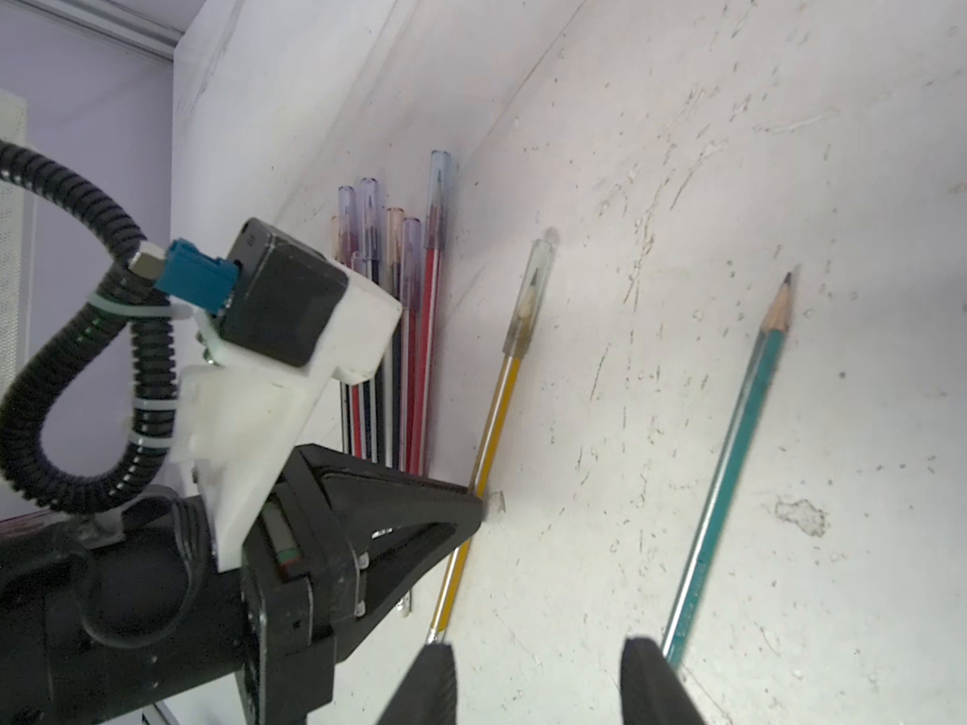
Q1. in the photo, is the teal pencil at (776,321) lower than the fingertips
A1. No.

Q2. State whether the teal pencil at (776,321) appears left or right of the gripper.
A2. Right.

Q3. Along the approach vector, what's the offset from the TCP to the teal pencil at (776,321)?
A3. 90 millimetres.

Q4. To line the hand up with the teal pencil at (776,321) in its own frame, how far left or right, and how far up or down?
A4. Right: 74 millimetres and up: 26 millimetres.

